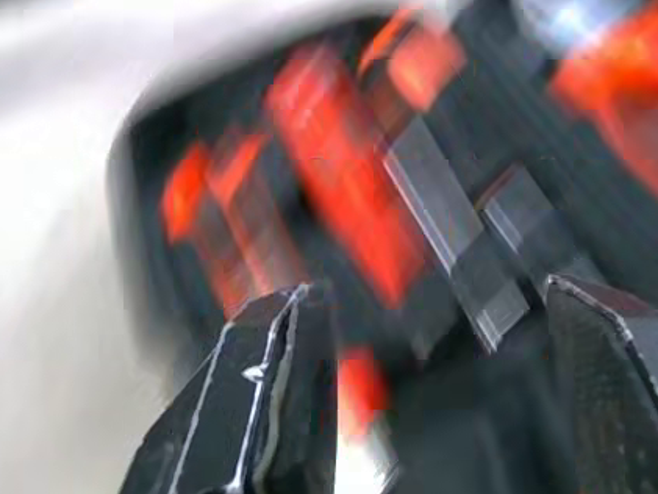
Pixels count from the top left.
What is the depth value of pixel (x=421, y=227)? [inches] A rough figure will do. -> It's roughly 8 in from the lens.
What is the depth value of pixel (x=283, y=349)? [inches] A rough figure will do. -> It's roughly 3 in from the lens.
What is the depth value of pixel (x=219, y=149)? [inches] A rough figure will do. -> It's roughly 9 in from the lens.
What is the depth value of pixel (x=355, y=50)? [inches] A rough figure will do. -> It's roughly 9 in from the lens.
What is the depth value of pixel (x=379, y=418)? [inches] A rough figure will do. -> It's roughly 7 in from the lens.
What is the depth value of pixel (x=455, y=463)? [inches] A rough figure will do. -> It's roughly 6 in from the lens.
